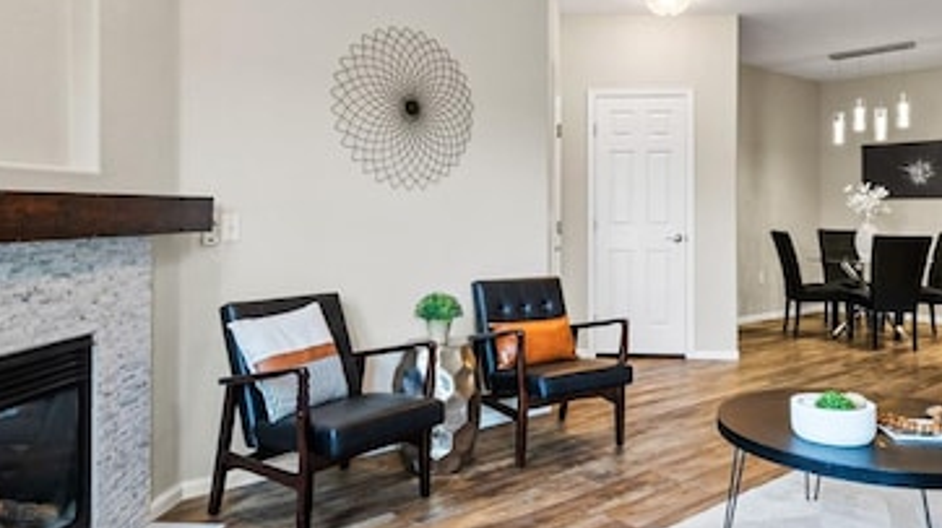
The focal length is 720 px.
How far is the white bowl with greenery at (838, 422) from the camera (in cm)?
222.3
